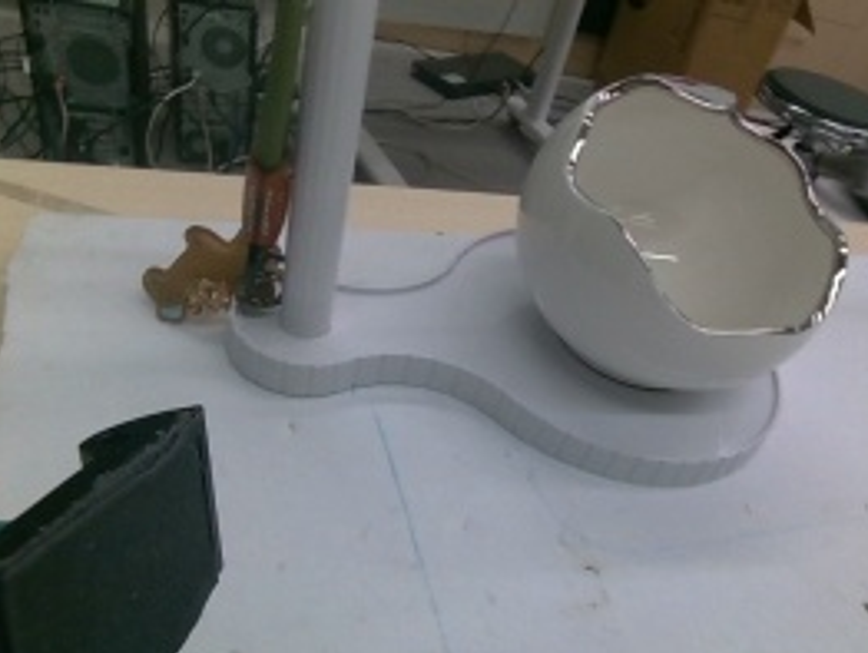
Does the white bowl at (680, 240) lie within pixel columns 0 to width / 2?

No.

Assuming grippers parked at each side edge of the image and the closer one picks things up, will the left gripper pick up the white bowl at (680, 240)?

No.

